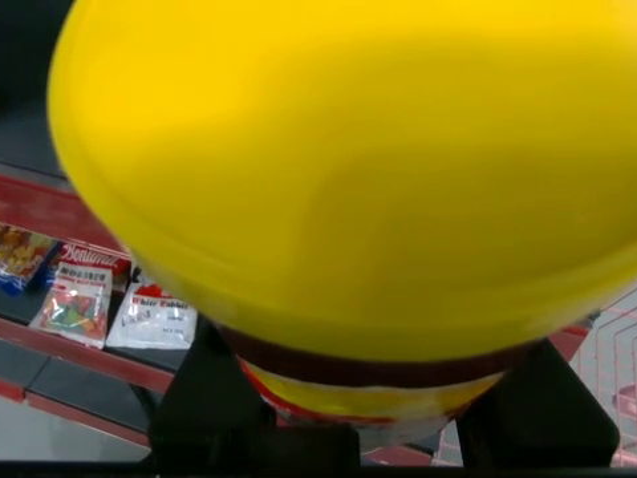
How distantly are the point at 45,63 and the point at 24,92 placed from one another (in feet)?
0.145

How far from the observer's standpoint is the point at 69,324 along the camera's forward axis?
2.185ft

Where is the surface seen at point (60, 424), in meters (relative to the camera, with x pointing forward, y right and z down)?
(1.029, -0.612, 0.439)

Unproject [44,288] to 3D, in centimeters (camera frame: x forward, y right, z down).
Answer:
(70.3, -44.4, 8.1)

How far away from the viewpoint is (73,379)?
3.325 ft

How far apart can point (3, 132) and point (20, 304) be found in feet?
1.548

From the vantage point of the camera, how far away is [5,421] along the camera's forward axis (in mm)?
1037

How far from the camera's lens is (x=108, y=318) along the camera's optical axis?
0.670m

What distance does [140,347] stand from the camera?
2.132 ft

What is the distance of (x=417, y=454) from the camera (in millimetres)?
587

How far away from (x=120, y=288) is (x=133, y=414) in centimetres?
43.8

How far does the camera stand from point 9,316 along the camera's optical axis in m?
0.681

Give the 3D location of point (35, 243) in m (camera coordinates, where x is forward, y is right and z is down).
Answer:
(0.731, -0.477, 0.008)

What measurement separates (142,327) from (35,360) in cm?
59.0

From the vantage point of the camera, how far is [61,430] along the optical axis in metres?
1.021

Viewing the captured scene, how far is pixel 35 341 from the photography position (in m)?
0.684
